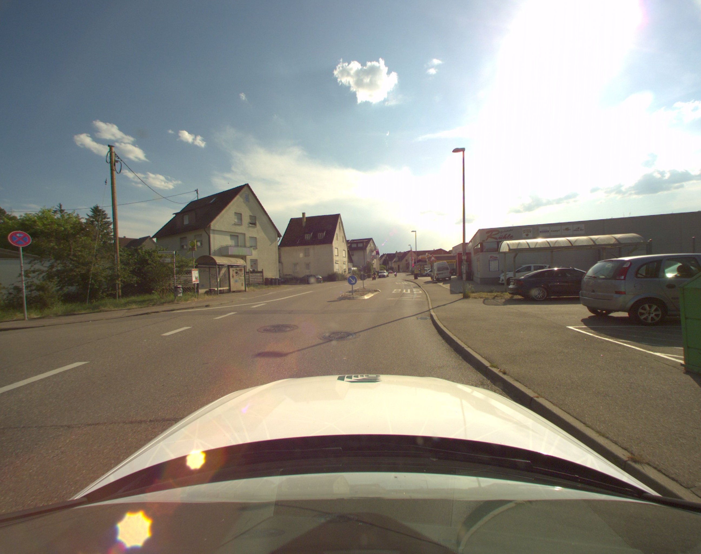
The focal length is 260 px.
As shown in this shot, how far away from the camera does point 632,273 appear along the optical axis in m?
6.10

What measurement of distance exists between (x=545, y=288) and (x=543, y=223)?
12.4m

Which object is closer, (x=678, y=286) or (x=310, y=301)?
(x=678, y=286)

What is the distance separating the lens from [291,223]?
52.6 m

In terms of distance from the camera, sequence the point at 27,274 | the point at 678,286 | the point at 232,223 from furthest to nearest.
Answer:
the point at 232,223, the point at 27,274, the point at 678,286

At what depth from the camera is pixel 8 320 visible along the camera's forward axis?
34.1 feet

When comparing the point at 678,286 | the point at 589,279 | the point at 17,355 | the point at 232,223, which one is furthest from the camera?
the point at 232,223

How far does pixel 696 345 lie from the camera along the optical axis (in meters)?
3.35

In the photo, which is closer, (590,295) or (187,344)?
(187,344)

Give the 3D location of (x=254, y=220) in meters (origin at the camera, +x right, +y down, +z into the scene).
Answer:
(-12.42, -6.70, 32.22)

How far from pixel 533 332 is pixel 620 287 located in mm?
2415

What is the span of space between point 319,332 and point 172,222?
36.1 metres

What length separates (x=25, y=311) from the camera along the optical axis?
11.4m

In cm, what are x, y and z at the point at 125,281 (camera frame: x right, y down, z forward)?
(-1336, 35, 1525)

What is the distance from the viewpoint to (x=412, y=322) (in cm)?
821

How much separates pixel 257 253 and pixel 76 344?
26.9m

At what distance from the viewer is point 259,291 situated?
22.6 m

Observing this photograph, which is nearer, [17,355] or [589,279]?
[17,355]

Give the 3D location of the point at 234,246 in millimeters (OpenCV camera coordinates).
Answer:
(-13024, -3092, 28338)

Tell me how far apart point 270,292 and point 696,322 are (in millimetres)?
21290

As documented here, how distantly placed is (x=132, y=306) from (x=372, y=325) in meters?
12.3

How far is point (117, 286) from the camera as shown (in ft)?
51.8

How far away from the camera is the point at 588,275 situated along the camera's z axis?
709cm
